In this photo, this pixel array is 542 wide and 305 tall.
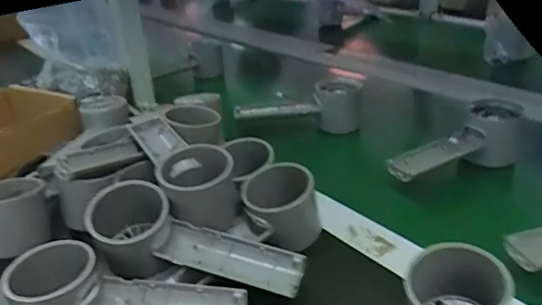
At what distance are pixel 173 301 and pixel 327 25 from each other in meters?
0.825

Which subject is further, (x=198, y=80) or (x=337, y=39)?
(x=337, y=39)

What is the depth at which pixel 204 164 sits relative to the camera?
39.9 cm

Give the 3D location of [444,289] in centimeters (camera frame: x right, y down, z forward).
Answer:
(11.7, 9.2, 32.6)

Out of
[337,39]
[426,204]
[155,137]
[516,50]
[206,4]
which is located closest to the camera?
[155,137]

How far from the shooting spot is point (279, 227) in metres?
0.368

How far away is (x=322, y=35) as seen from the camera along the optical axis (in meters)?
1.053

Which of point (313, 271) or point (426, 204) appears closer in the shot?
point (313, 271)

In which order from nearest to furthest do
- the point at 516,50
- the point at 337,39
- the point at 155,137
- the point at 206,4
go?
1. the point at 155,137
2. the point at 516,50
3. the point at 337,39
4. the point at 206,4

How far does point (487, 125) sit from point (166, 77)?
0.477 m

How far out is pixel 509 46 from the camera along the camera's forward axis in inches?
30.00

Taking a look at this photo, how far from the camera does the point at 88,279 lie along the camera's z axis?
321 mm

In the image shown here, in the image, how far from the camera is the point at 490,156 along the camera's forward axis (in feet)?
1.584

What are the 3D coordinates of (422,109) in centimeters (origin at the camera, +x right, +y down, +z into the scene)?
(32.7, -9.3, 104.6)

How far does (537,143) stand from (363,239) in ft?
0.723

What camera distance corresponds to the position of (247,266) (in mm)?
347

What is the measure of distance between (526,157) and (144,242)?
381mm

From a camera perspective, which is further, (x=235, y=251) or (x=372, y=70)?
(x=372, y=70)

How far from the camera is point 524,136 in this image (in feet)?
1.565

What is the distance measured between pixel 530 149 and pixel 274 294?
319mm

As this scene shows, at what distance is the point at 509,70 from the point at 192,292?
64.8 cm

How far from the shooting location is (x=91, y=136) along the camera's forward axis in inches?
19.14

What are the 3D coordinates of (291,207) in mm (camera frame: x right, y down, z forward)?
(16, 41, 364)
